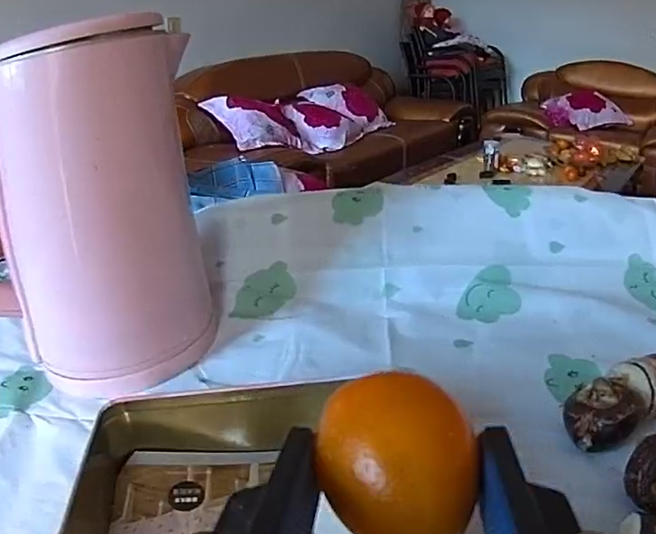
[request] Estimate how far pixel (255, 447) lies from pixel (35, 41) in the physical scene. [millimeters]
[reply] about 250 millimeters
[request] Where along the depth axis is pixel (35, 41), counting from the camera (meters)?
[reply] about 0.255 meters
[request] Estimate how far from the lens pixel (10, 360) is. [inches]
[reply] about 14.5 inches
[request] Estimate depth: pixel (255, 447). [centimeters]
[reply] about 27.2 centimeters
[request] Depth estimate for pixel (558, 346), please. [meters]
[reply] about 0.349 meters
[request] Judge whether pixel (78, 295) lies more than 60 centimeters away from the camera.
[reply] no
